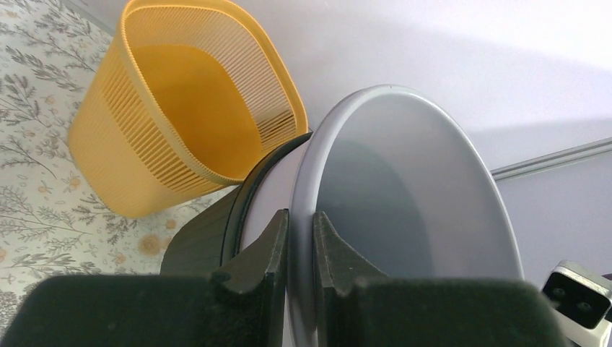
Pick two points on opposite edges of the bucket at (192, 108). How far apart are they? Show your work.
True span ≈ 35.8 cm
Edges: (73, 154), (271, 43)
Span in pixels = sqrt((271 - 73)^2 + (154 - 43)^2) = 227 px
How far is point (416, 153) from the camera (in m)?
0.287
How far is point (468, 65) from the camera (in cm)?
66.1
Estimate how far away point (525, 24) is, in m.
0.583
